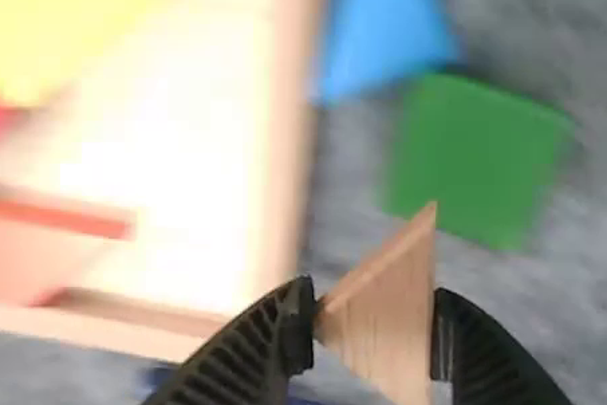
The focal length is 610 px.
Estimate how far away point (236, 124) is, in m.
0.140
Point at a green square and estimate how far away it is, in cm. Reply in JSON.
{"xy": [479, 149], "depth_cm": 13.5}
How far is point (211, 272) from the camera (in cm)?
15.8
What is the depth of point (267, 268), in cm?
15.1
